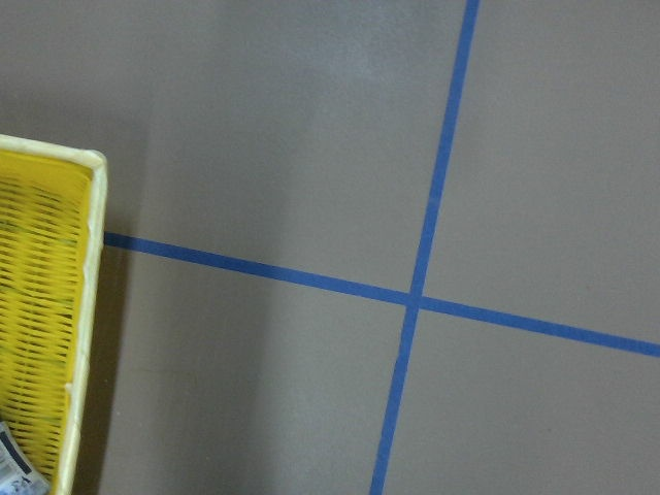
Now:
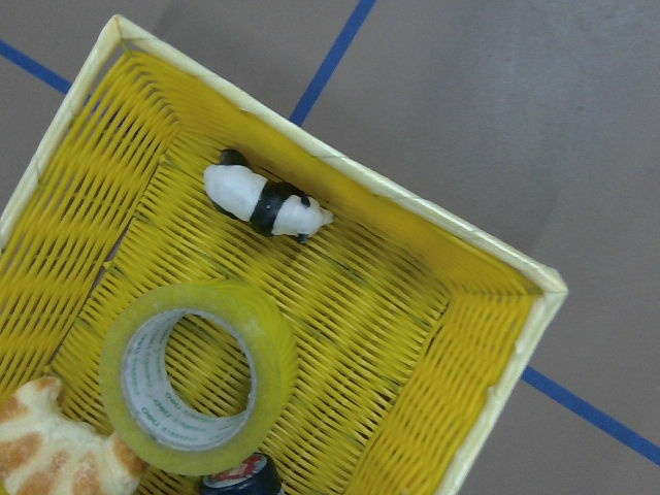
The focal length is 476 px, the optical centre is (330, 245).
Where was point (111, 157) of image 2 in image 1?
out of view
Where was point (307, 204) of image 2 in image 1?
out of view
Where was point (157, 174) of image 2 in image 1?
out of view
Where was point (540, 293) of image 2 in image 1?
[93, 174]
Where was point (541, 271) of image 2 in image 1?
[83, 153]
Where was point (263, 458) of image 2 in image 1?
out of view
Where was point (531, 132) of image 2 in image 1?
[111, 57]
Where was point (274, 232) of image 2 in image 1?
out of view
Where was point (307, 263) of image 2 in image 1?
out of view
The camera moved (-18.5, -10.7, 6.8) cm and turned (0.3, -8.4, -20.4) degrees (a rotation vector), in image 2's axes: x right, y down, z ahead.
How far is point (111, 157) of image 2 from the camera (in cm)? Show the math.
Match in image 1: out of view, so can't triangulate
Estimated depth ≈ 30.8 cm
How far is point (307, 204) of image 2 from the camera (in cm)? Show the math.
Match in image 1: out of view, so can't triangulate
Estimated depth ≈ 28.5 cm
